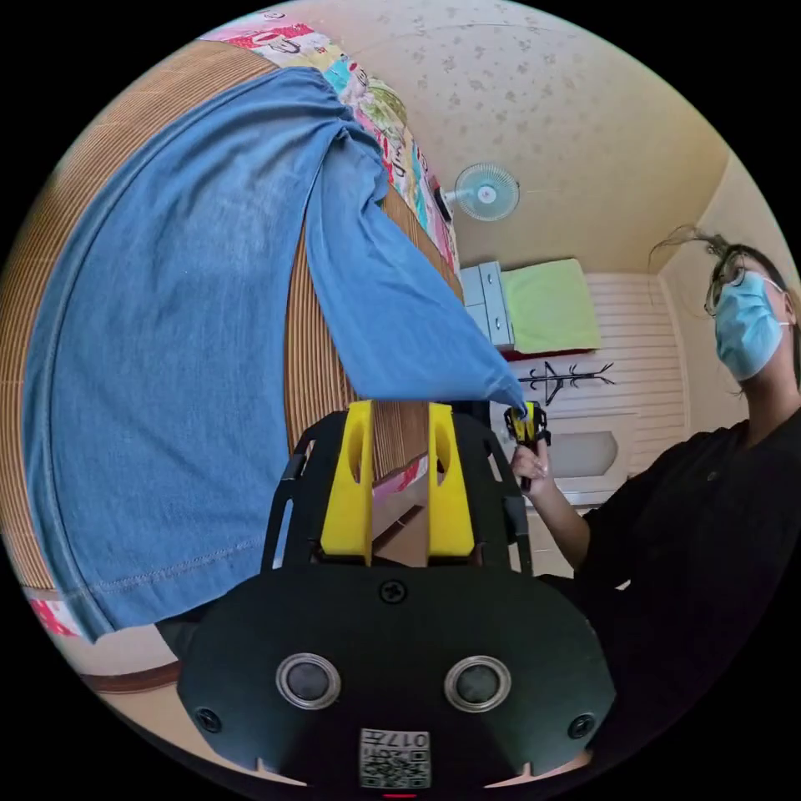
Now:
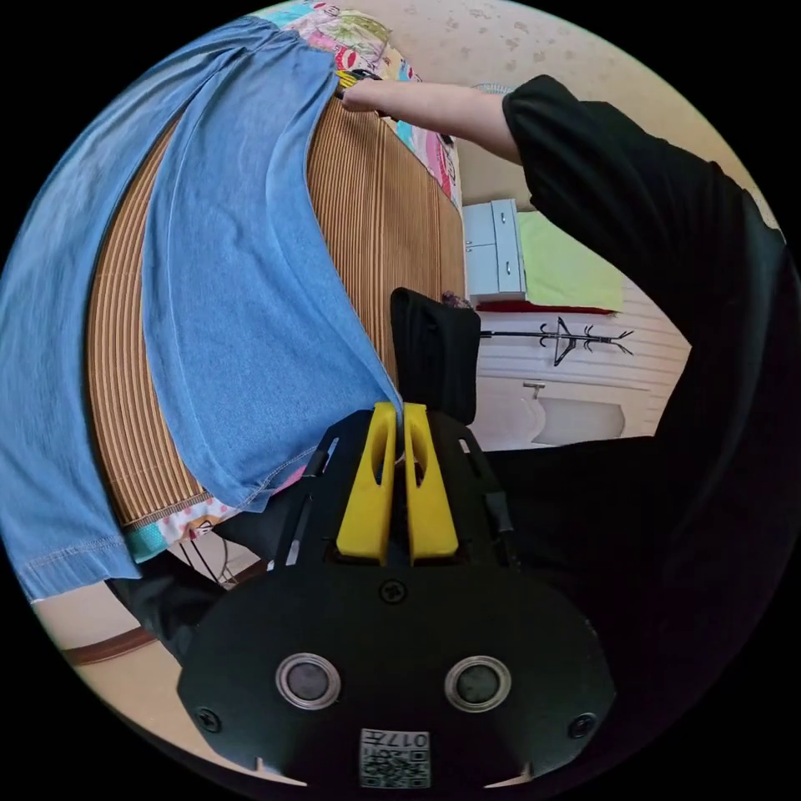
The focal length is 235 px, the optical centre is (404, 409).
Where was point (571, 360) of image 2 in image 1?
[560, 399]
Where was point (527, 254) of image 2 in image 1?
[513, 308]
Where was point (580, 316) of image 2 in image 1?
[564, 358]
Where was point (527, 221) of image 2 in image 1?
[511, 278]
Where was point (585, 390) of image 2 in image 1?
[576, 423]
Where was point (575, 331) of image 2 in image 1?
[561, 372]
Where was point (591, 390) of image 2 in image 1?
[581, 422]
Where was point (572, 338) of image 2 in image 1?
[559, 378]
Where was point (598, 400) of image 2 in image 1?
[589, 430]
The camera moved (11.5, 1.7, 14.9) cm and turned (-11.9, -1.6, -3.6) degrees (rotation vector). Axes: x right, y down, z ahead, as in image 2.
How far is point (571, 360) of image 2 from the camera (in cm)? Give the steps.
Same point in image 1: (560, 399)
Lens distortion: too large to triangulate
Depth ~ 162.7 cm
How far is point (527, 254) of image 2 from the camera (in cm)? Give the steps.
Same point in image 1: (513, 308)
Lens distortion: too large to triangulate
Depth ~ 138.4 cm
